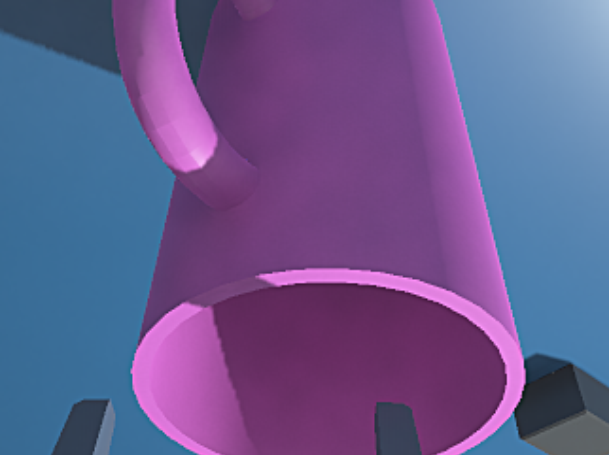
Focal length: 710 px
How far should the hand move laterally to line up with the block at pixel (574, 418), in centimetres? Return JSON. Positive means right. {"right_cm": 12.0}
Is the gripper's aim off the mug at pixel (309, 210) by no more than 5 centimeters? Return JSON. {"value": true}
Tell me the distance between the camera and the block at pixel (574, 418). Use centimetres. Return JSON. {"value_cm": 29.7}
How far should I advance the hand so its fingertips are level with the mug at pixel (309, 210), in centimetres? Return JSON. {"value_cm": 2.3}
